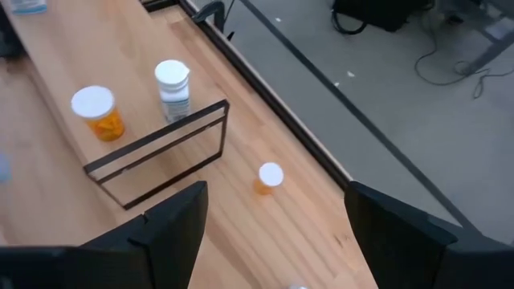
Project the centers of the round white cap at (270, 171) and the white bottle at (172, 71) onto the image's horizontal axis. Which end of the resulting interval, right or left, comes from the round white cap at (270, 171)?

right

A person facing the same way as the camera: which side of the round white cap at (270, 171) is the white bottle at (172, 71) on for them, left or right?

left

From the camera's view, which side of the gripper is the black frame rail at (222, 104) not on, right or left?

right

